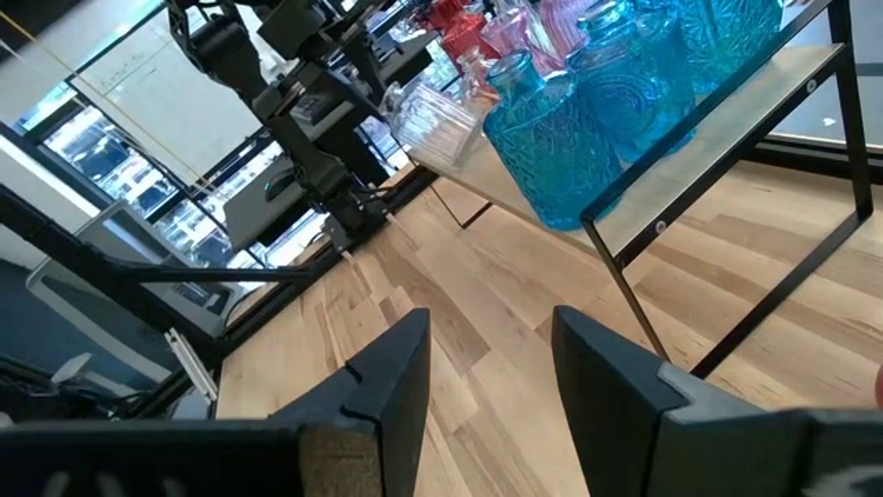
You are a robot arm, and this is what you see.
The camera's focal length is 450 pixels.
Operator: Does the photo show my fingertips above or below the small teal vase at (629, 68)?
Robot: In the photo, the fingertips are below the small teal vase at (629, 68).
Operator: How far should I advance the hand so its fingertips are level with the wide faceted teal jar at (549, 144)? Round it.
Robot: 7 in forward.
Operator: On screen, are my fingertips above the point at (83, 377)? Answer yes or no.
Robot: Yes.
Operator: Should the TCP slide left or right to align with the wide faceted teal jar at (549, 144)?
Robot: Confirmed: right.
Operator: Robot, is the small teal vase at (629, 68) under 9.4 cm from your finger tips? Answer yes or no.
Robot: No.
